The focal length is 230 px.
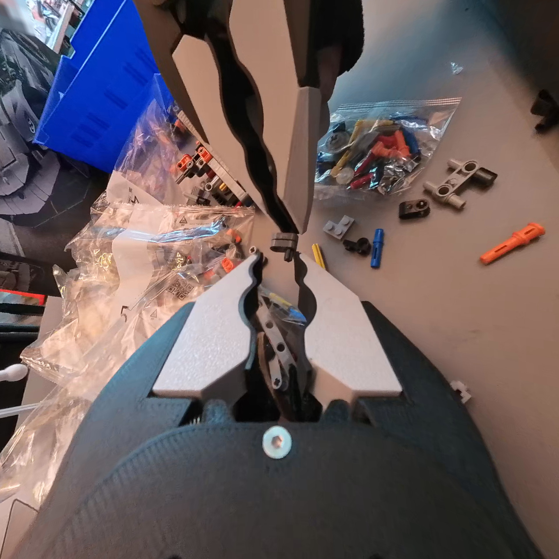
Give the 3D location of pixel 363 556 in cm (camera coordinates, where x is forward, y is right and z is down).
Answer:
(3.6, 1.3, 4.3)

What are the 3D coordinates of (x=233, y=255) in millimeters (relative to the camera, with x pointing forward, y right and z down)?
(202, -40, -20)

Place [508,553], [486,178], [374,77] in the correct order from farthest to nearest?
[374,77] > [486,178] > [508,553]

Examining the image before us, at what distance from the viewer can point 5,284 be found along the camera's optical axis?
0.326 meters

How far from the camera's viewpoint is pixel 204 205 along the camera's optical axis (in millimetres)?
220

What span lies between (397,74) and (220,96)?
140 mm

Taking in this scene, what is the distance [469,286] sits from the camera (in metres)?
0.117

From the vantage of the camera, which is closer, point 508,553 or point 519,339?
point 508,553

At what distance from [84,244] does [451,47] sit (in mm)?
415

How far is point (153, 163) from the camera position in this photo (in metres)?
0.295

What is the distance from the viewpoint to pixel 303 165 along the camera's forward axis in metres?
0.108

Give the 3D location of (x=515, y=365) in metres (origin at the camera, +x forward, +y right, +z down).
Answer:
(0.102, 0.102, 0.037)

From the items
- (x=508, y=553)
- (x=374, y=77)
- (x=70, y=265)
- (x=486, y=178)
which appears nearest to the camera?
(x=508, y=553)

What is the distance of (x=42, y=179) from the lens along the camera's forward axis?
35.0 centimetres

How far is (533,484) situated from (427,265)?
3.79 inches

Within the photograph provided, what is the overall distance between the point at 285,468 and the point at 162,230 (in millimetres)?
229

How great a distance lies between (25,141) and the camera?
34.3cm

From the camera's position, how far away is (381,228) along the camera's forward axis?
14.2cm

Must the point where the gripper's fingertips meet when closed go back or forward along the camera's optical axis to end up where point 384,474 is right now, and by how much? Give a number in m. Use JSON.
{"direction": "back", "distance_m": 0.107}

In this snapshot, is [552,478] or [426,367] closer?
[426,367]

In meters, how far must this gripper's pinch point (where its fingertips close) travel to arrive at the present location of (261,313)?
0.040

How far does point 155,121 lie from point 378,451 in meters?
0.331

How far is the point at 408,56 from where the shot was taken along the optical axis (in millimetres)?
166

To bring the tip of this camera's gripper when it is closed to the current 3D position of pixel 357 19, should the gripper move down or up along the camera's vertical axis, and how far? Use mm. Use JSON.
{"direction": "up", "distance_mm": 94}

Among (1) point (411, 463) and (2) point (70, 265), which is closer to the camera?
(1) point (411, 463)

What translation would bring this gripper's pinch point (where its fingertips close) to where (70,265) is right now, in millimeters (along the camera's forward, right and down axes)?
(205, -318, -6)

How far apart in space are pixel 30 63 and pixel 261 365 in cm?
59.4
